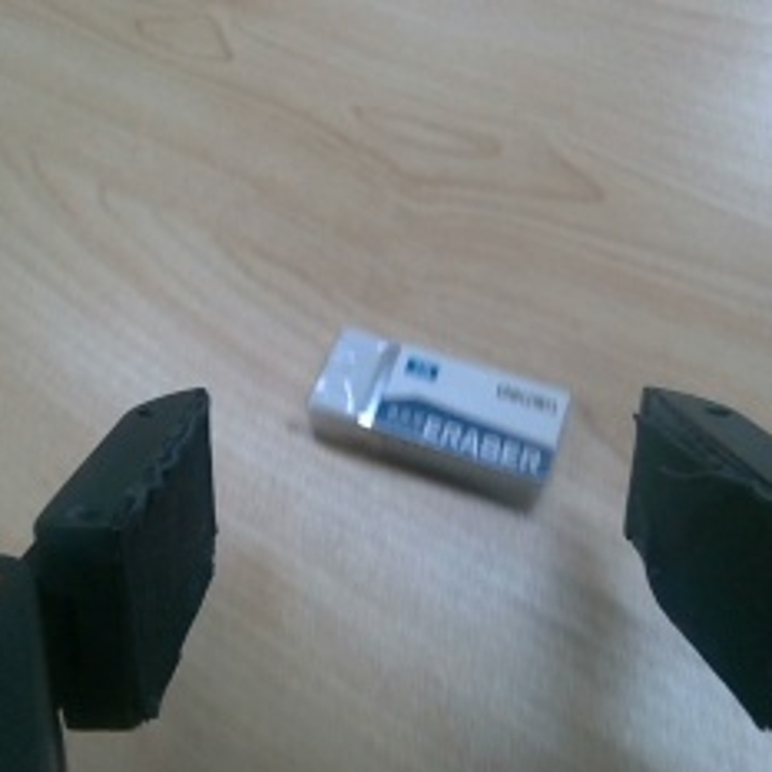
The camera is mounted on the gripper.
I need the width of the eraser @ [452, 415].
approximately 2.0cm
